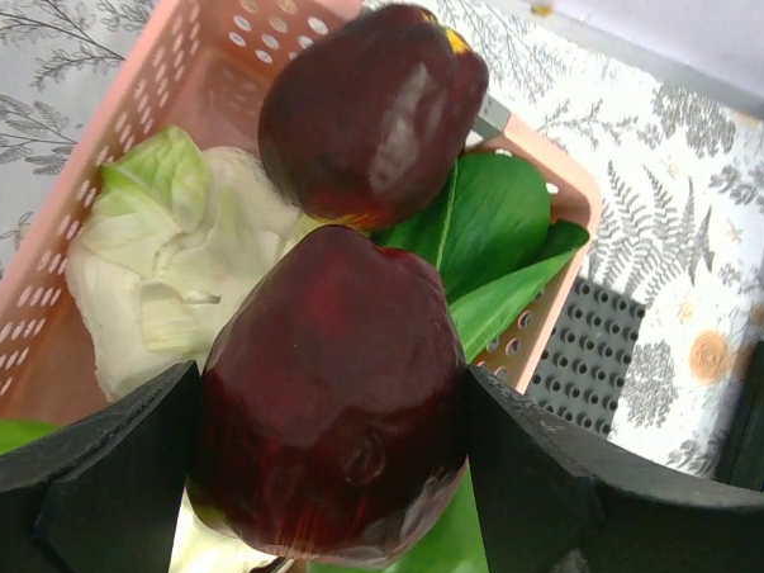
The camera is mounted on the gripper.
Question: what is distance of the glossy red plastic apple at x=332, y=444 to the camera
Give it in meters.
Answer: approx. 0.112 m

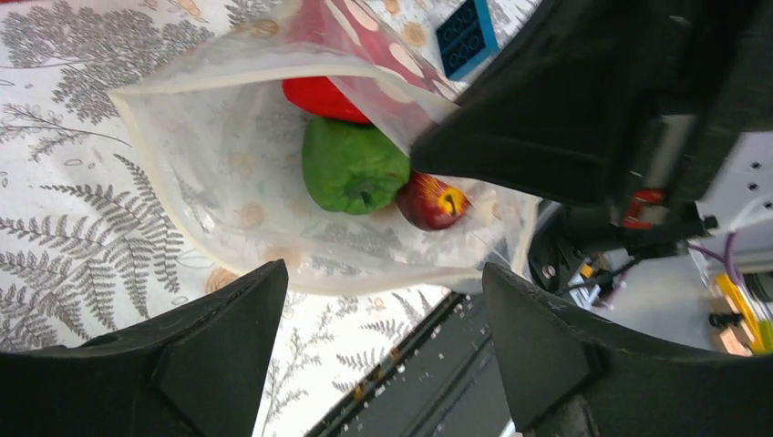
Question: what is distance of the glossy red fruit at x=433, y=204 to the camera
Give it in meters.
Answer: approx. 0.297 m

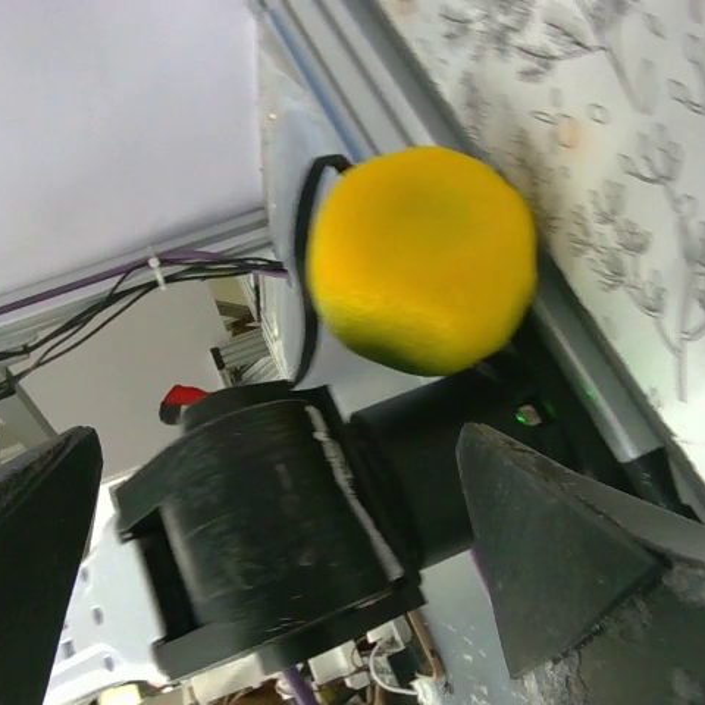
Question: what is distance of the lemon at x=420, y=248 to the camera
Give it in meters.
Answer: approx. 0.187 m

